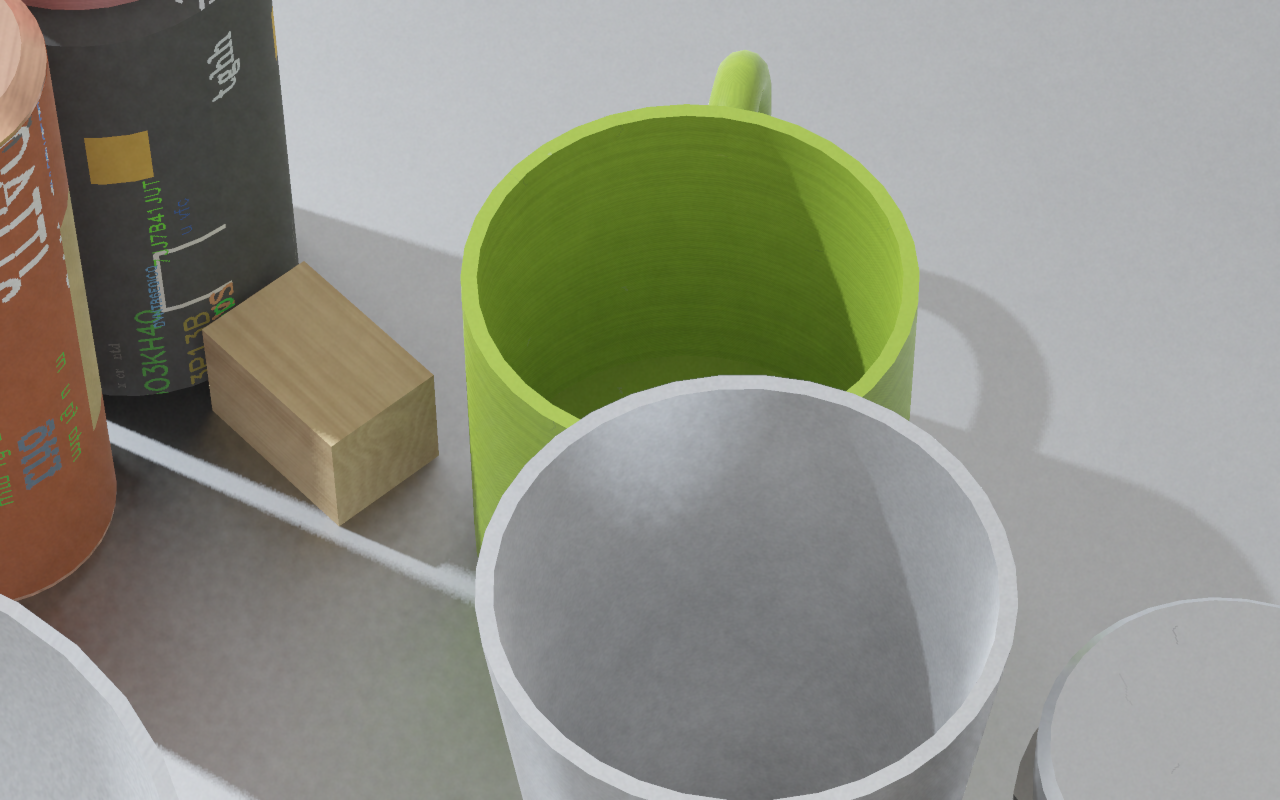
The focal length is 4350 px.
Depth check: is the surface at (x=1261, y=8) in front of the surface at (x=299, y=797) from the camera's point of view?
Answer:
No.
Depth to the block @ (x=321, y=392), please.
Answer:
Around 853 millimeters.
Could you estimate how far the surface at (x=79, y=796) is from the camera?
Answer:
Around 779 millimeters.
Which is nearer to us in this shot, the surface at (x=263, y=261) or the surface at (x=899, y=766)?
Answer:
The surface at (x=899, y=766).
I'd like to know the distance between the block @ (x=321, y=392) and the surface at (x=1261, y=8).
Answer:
Around 237 millimeters.
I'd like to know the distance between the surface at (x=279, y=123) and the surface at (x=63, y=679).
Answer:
Around 139 millimeters.
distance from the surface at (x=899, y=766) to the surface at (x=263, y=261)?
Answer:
Around 229 millimeters.
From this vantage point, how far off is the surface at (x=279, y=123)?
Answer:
Around 856 millimeters.
